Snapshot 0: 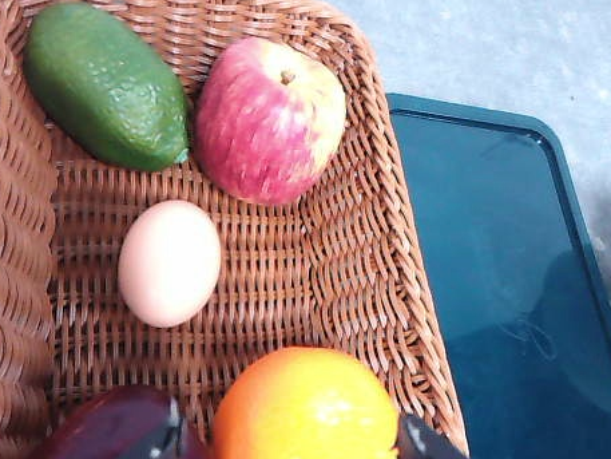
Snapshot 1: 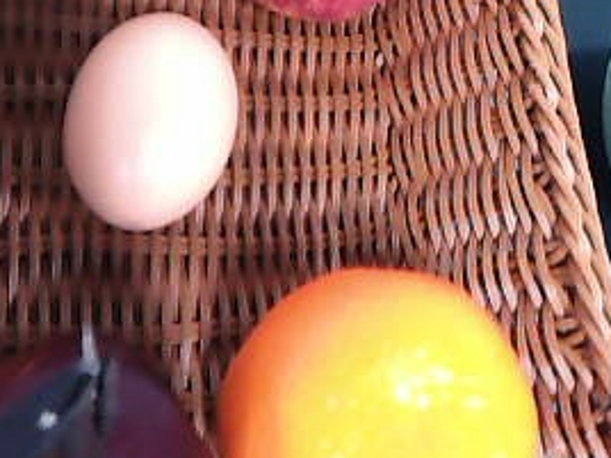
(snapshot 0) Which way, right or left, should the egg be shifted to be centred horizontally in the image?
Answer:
right
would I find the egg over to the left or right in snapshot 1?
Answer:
left
